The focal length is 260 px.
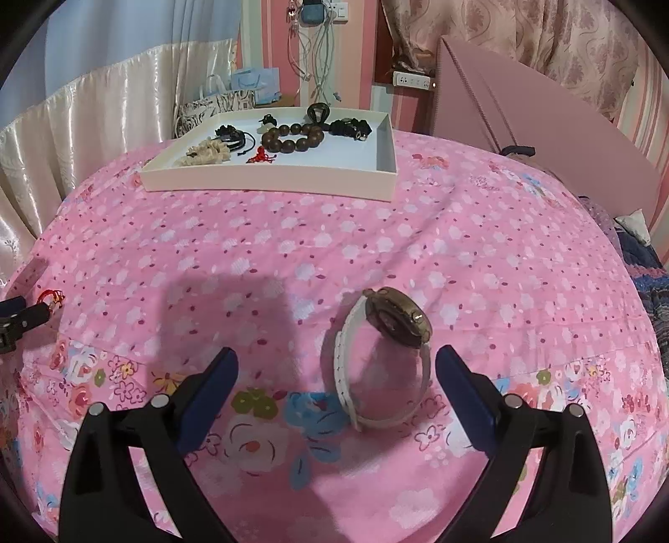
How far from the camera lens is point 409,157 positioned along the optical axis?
0.329m

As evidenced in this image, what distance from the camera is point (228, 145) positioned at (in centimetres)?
33.0

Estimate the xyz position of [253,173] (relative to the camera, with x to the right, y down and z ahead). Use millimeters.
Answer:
(-86, -106, 247)

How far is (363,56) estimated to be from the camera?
722 millimetres

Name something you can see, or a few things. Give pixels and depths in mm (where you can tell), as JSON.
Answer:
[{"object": "white tray", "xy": [268, 181], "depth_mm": 253}, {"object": "wristwatch", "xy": [387, 354], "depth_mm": 150}, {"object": "cream bracelet", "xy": [206, 153]}, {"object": "pink headboard panel", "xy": [544, 124]}]

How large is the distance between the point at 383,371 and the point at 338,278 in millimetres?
76

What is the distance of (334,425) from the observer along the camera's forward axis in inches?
4.79

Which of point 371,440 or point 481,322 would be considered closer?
point 371,440

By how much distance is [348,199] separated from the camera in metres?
0.256

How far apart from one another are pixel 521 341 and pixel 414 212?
0.158 metres

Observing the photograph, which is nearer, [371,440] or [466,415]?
[466,415]

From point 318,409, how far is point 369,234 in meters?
0.148

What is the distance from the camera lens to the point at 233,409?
123 mm

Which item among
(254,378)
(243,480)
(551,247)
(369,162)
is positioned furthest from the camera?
(369,162)

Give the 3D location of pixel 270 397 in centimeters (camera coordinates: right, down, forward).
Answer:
(-3.6, 6.9, 13.0)

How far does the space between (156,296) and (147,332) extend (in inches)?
1.30

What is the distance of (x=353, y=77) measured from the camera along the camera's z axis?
0.793 m

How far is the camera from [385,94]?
842 millimetres
